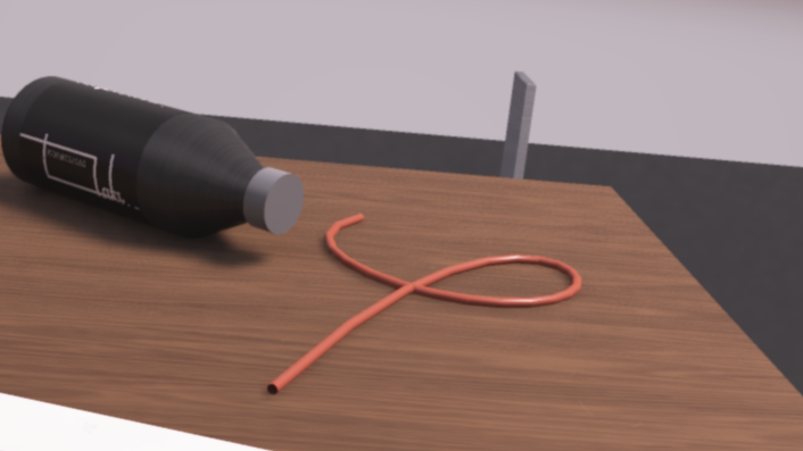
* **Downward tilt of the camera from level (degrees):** 17°
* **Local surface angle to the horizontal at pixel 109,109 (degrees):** 29°
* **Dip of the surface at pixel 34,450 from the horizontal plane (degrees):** 0°
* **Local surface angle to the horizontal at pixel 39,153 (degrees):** 86°
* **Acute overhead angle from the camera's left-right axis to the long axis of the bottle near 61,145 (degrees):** 33°
